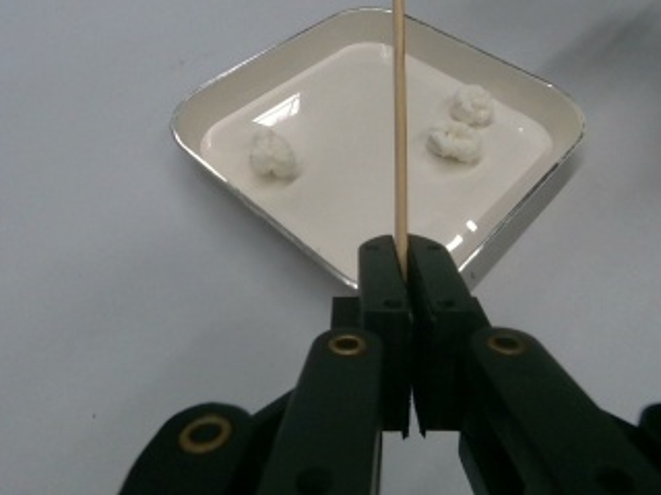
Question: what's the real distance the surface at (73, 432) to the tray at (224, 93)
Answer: Approx. 0.156 m

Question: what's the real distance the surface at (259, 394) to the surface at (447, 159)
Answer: Approx. 0.133 m

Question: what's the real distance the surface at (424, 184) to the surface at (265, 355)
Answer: Approx. 0.102 m

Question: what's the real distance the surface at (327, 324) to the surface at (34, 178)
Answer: Approx. 0.152 m

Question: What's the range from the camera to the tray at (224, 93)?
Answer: Approx. 0.220 m

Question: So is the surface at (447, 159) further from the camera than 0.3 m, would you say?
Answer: Nope

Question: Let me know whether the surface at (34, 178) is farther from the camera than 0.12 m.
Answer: Yep

